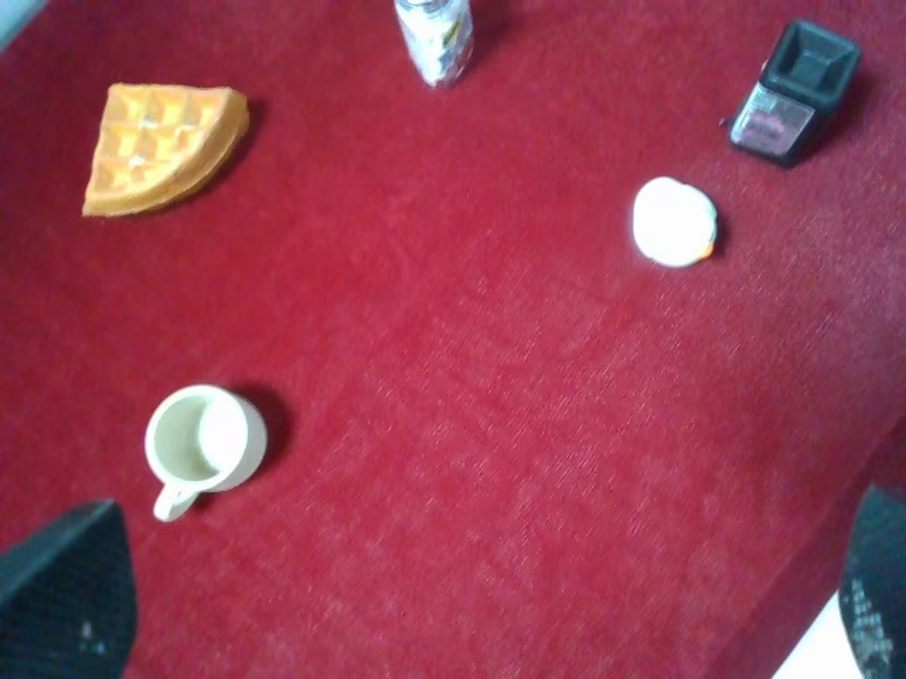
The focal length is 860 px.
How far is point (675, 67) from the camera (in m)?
0.513
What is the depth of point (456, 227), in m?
0.506
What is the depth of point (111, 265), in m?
0.521
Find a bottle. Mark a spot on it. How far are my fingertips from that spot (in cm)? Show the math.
Where the fingertips would meet: pixel (484, 553), depth ≈ 12.4 cm
Bottle: pixel (435, 27), depth ≈ 46.2 cm
Ahead = object depth - fingertip depth = 46.2 - 12.4 = 33.8 cm
Right of the fingertips ≈ -1.7 cm
Down from the fingertips ≈ -20.0 cm
Straight-line distance = sqrt(ahead^2 + right^2 + down^2) = sqrt(33.8^2 + (-1.7)^2 + (-20.0)^2) = 39.3 cm
